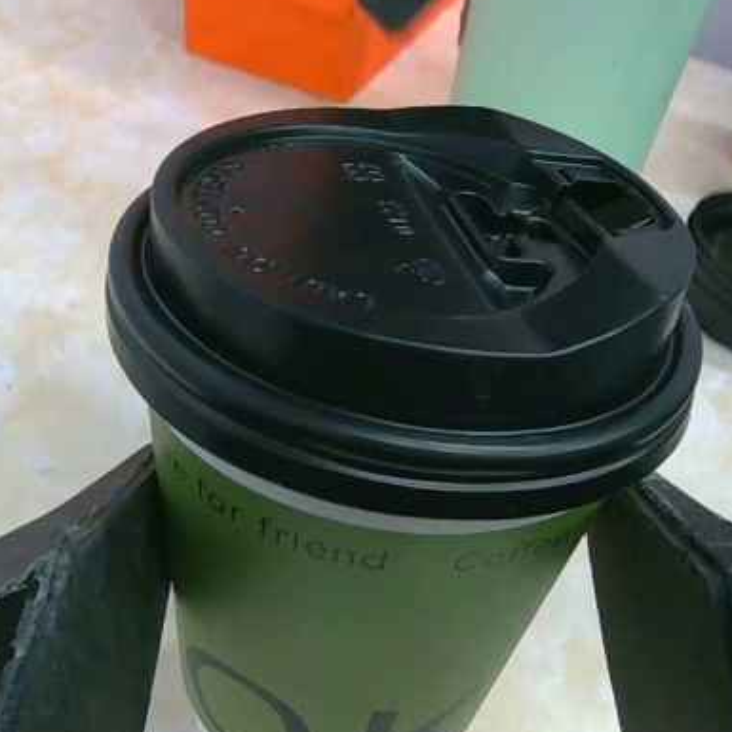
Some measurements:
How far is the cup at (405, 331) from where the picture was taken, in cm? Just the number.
8.9
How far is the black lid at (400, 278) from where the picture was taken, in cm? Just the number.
9.9
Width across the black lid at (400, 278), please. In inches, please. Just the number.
2.9
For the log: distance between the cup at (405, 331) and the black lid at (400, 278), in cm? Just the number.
1.2
